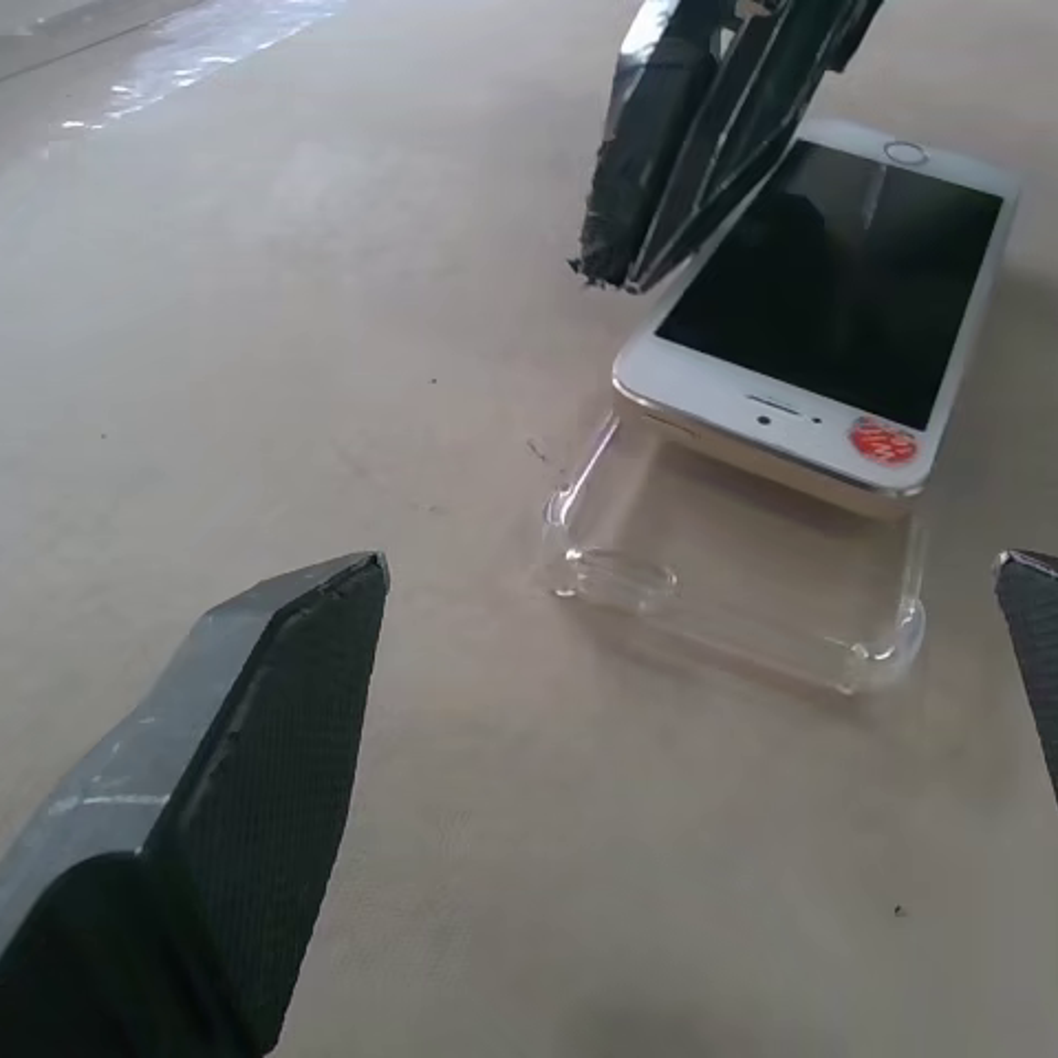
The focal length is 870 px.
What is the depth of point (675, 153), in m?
0.155
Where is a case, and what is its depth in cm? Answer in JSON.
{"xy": [761, 574], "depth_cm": 14.9}
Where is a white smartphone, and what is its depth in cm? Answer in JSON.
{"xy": [801, 353], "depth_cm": 15.9}
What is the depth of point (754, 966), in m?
0.109
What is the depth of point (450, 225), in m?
0.208
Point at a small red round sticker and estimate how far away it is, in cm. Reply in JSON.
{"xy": [884, 441], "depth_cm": 14.7}
